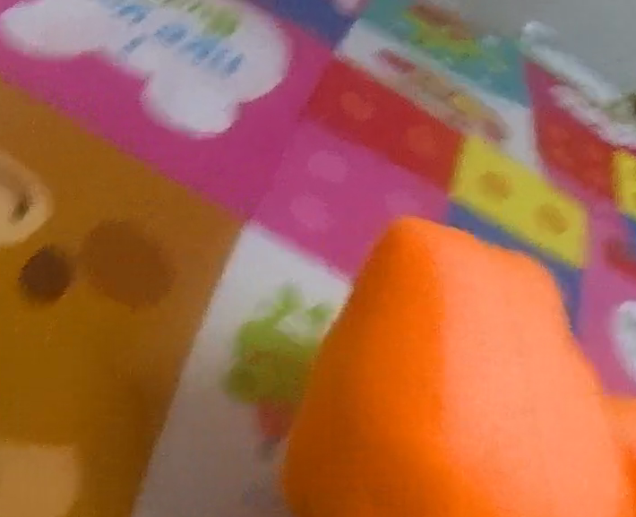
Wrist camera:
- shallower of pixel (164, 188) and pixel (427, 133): pixel (164, 188)
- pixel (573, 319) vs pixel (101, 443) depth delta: 6.6 in
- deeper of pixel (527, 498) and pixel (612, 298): pixel (612, 298)
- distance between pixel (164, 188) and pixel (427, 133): 7.2 in
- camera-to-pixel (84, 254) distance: 8.8 in
